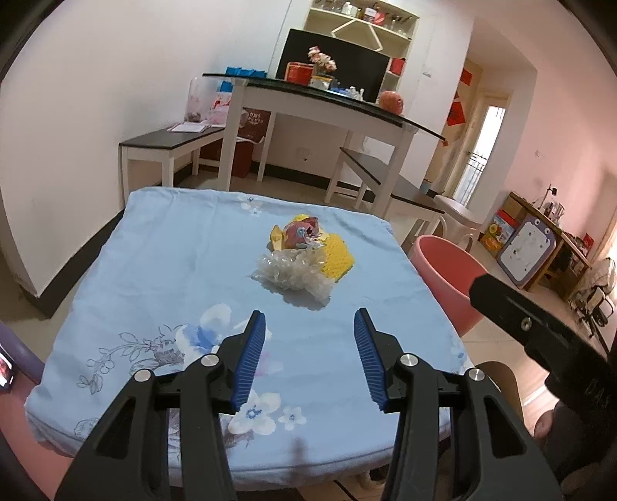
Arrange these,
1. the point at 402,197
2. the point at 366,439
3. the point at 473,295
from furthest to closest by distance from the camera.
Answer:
1. the point at 402,197
2. the point at 366,439
3. the point at 473,295

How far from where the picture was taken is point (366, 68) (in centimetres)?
122.2

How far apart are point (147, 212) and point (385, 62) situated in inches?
68.22

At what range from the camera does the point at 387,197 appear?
85.2 centimetres

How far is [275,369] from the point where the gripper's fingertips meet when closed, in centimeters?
10.8

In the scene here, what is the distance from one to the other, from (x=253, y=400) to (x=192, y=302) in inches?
5.01

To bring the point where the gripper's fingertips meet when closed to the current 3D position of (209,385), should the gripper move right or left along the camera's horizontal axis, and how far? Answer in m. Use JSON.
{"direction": "left", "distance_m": 0.033}

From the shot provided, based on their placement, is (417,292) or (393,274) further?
(393,274)

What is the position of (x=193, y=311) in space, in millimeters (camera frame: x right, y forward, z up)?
(-124, 228, -61)

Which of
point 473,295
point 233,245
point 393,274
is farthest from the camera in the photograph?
point 393,274

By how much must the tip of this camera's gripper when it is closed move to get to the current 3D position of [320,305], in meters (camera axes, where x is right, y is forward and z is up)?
(0.014, 0.158, -0.028)

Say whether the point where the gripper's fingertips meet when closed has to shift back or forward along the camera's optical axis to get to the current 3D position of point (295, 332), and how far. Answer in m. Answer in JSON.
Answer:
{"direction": "forward", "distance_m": 0.116}

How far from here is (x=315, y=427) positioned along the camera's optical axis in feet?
0.529

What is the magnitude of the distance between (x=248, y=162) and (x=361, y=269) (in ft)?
5.548

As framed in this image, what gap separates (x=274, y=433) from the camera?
149 millimetres

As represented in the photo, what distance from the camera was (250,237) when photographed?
0.362 meters

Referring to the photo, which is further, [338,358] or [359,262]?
[359,262]

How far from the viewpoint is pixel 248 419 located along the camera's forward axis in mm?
155

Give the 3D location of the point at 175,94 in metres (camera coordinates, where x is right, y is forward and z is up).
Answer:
(-0.796, 1.005, 0.946)

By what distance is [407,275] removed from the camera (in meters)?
0.383

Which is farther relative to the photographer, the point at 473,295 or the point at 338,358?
the point at 338,358

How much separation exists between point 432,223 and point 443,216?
134 mm

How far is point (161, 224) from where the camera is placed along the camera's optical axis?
320 millimetres

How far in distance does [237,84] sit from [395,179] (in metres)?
0.638

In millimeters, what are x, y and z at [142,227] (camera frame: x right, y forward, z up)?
(-258, 299, 41)

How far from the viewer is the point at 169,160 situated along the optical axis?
0.798 m

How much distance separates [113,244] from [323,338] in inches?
12.29
